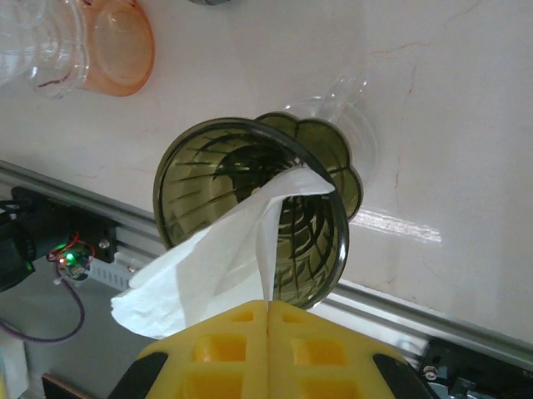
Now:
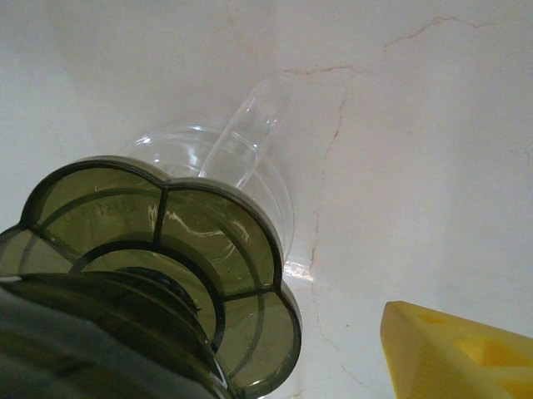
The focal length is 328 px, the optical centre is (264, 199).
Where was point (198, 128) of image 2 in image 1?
[317, 97]
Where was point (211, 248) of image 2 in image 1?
[317, 150]
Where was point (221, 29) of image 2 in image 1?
[329, 33]
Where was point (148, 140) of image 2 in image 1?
[289, 106]
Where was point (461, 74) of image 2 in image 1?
[513, 32]
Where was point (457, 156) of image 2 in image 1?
[513, 97]
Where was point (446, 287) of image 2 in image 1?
[510, 202]
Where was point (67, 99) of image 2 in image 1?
[244, 89]
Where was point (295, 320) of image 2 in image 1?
[358, 186]
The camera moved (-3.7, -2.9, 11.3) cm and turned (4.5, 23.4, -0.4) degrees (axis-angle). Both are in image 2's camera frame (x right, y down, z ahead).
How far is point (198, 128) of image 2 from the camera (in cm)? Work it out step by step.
In image 1: (317, 97)
Lens distortion: small
Without the rotation = (317, 97) rotated by (-4.5, -23.4, 0.4) degrees = (182, 123)
Parallax in x = 182 - 198 = -16 px
Pixels from centre = 182 - 264 = -82 px
Depth = (focal length × move right - pixels from centre × move ahead) / parallax = (328 × (-3.7) - (-82) × 11.3) / (-16) = (-1213.6 - (-926.6)) / (-16) = -287 / (-16) = 17.9 cm
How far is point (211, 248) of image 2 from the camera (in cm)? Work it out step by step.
In image 1: (317, 150)
Lens distortion: small
Without the rotation = (317, 150) rotated by (-4.5, -23.4, 0.4) degrees = (181, 176)
Parallax in y = 176 - 248 = -72 px
Pixels from centre = 176 - 199 = -23 px
Depth = (focal length × move down - pixels from centre × move ahead) / parallax = (328 × (-2.9) - (-23) × 11.3) / (-72) = (-951.2 - (-259.9)) / (-72) = -691.3 / (-72) = 9.6 cm
